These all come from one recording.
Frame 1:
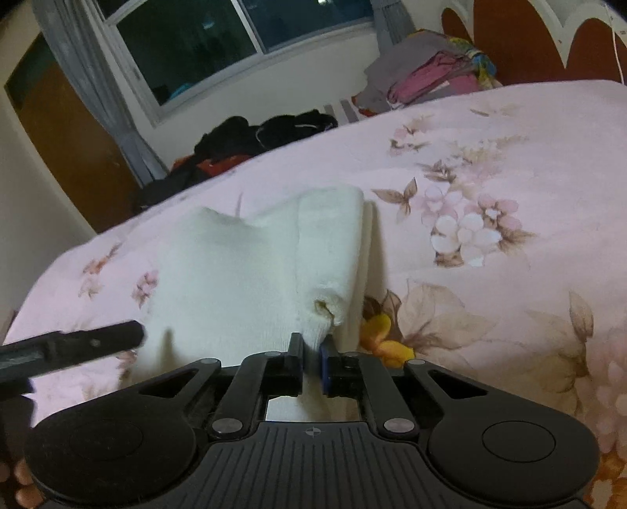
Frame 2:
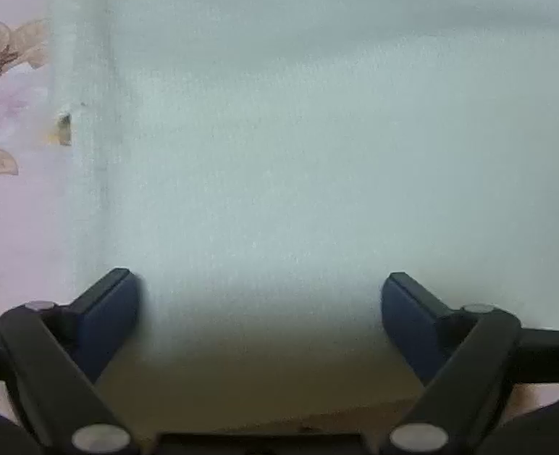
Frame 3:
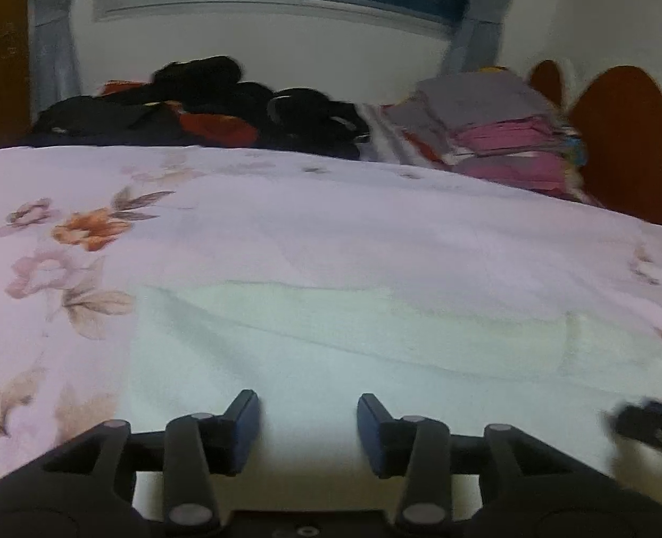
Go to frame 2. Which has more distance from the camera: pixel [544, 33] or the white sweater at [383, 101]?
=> pixel [544, 33]
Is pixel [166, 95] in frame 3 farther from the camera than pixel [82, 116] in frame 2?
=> yes
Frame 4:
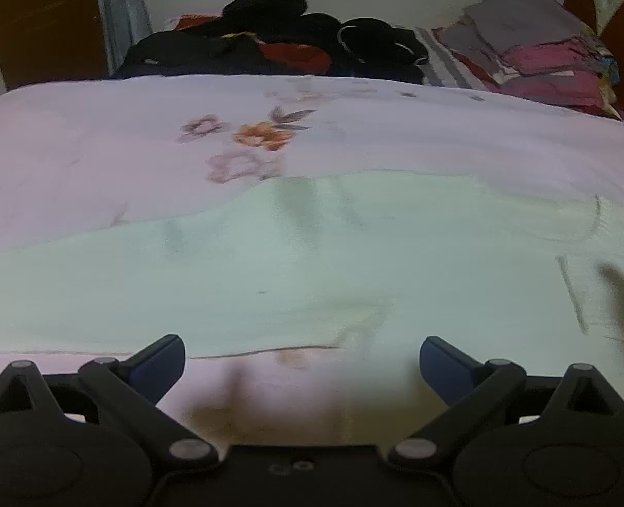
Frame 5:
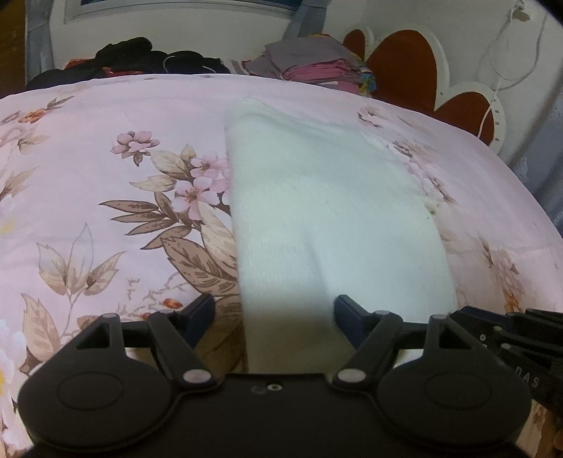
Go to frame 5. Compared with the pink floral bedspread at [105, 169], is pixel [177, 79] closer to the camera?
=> no
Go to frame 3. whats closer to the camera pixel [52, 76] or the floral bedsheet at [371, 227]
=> the floral bedsheet at [371, 227]
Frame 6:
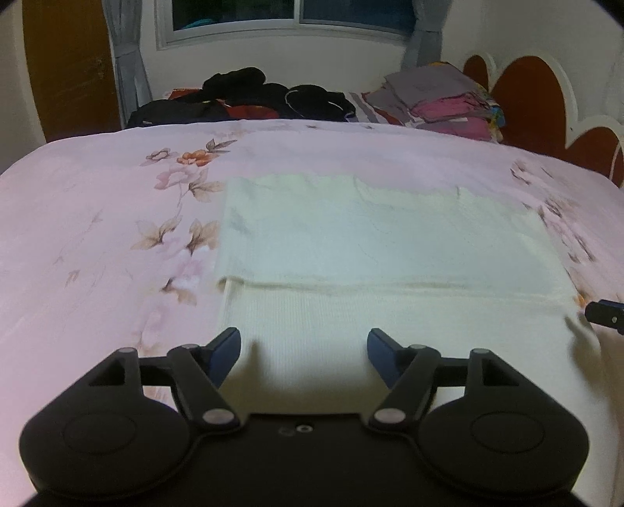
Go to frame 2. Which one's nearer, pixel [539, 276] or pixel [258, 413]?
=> pixel [258, 413]
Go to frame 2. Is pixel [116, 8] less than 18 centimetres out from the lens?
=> no
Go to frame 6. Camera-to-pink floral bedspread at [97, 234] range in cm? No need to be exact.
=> approximately 25 centimetres
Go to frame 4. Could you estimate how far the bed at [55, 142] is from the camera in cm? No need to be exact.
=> approximately 36 centimetres
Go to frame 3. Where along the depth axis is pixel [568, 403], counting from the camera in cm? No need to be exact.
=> approximately 20 centimetres
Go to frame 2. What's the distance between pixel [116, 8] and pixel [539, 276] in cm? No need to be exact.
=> approximately 21 centimetres
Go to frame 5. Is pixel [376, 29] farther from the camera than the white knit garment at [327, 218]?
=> yes
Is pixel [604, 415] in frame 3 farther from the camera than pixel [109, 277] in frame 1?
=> no
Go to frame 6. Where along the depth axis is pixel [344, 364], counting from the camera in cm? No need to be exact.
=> approximately 18 centimetres
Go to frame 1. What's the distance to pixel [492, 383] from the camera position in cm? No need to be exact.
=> approximately 13 centimetres
